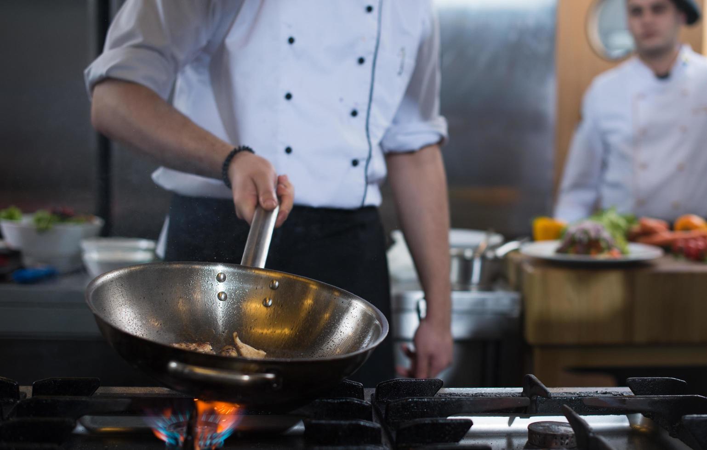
> how far apart the stainless steel frying pan located at column 245, row 308 and the blue object on counter located at column 32, row 274
(Unit: cm)
97cm
> Can you estimate how long the white plate located at column 553, row 254 is in cm?
33cm
> Which is nearest the camera out of the blue object on counter located at column 32, row 274 and the piece of meat in pan located at column 195, row 347?
The piece of meat in pan
